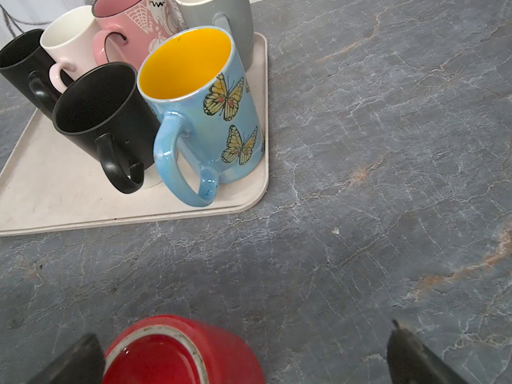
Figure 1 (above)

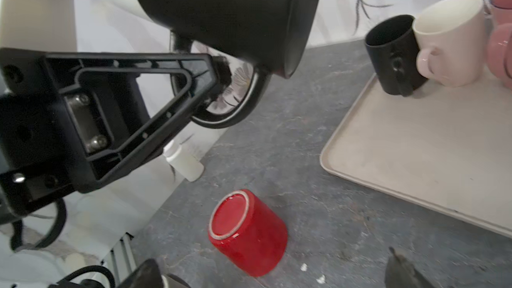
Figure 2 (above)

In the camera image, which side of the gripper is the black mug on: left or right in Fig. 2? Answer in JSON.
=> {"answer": "right"}
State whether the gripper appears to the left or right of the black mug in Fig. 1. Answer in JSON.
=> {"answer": "right"}
